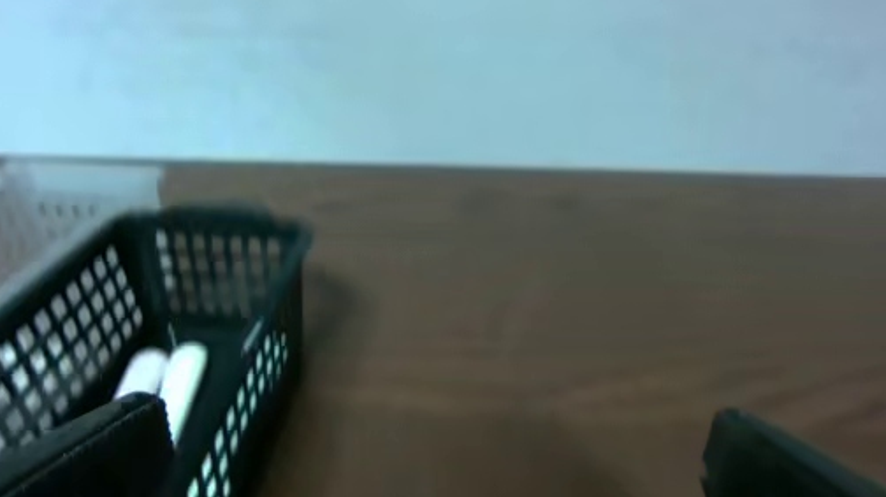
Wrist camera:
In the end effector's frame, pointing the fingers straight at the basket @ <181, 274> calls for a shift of 16 cm left and 10 cm down.
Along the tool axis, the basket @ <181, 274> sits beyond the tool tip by 25 cm.
